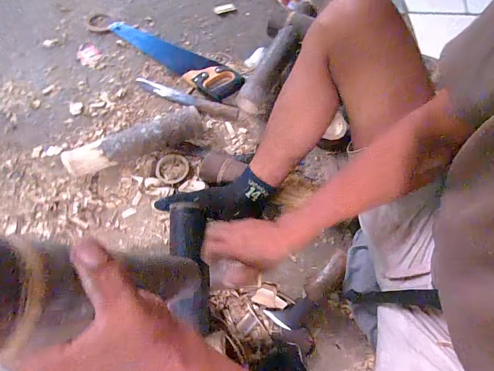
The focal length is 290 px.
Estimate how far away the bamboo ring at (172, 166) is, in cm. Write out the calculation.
Opposite edges: (155, 169), (190, 169)
Actual size across the line of sight ≈ 8.4 cm
Size in pixels = 190 - 155 = 35 px
Depth = focal length * actual size / size in pixels = 290 * 8.4 / 35 = 69.6 cm
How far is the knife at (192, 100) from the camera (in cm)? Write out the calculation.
Opposite edges: (137, 82), (239, 115)
Actual size across the line of sight ≈ 29.1 cm
Size in pixels = sqrt((239 - 137)^2 + (115 - 82)^2) = 107 px
Depth = focal length * actual size / size in pixels = 290 * 29.1 / 107 = 78.9 cm
